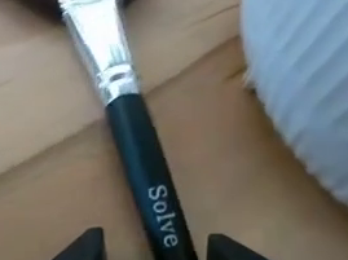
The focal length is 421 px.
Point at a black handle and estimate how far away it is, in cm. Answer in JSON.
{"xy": [137, 161], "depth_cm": 11.3}
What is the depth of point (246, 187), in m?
0.127
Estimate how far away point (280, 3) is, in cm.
10.4
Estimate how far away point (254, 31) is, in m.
0.118
